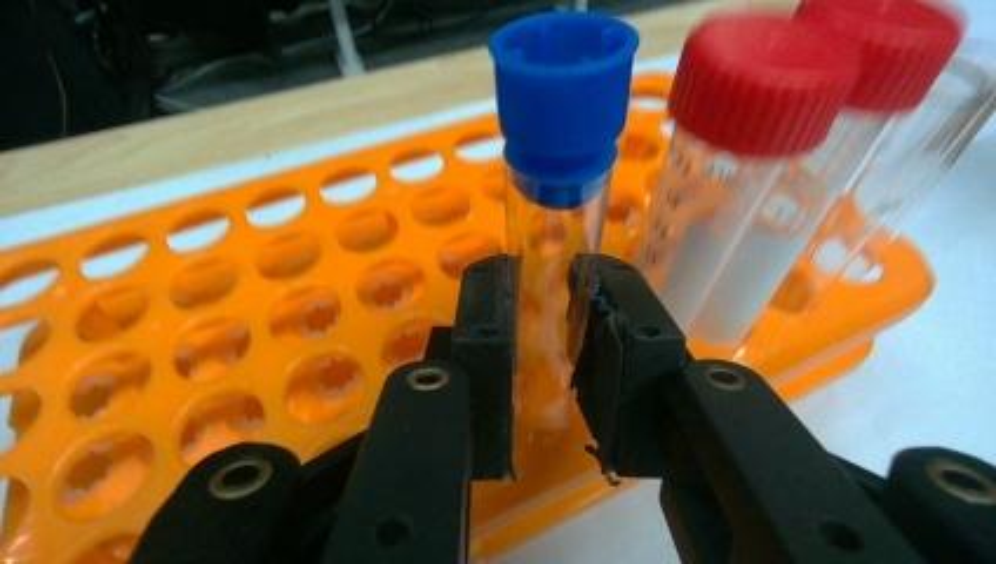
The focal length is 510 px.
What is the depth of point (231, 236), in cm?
14.7
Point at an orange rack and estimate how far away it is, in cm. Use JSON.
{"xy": [212, 323], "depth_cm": 12.8}
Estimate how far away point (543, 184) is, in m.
0.061
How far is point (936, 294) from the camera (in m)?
0.186
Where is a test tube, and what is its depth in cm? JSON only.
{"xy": [741, 200], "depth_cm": 7.2}
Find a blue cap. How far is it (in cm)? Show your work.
Location: (562, 52)
Edges: (499, 110), (626, 110)
Apparent span = 626 - 499 = 127 px
Physical span ~ 1.4 cm
Depth = focal length * physical span / apparent span = 510 * 1.4 / 127 = 5.6 cm
